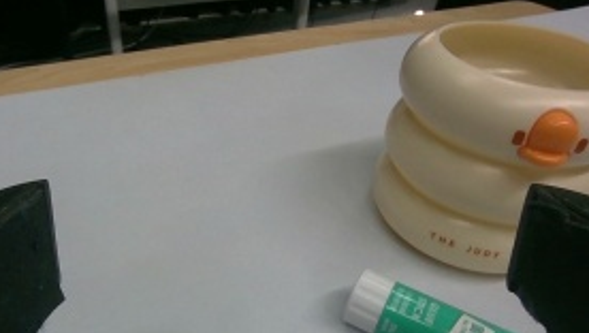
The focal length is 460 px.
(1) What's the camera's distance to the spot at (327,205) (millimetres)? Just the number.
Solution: 274
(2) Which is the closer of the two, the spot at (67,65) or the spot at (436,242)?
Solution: spot at (436,242)
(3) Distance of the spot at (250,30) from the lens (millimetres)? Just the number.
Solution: 2162
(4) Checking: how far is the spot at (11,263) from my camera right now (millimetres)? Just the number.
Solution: 66
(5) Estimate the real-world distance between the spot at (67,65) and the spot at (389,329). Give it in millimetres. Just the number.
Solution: 392
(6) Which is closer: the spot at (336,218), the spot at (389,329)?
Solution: spot at (389,329)
